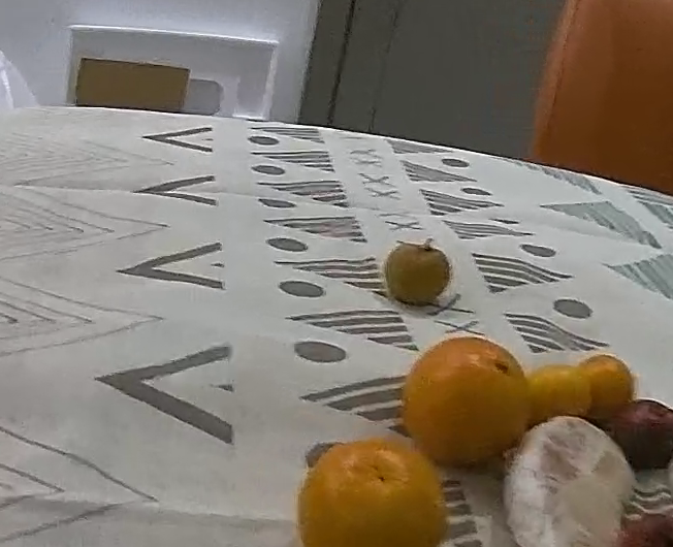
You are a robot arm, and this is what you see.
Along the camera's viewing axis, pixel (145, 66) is 1.577 meters out.
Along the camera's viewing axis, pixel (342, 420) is 0.240 meters out.
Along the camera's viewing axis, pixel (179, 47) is 1.583 meters out.
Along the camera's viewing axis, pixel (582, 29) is 0.705 meters out.
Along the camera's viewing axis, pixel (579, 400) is 0.253 meters out.
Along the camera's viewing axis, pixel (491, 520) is 0.216 meters out.
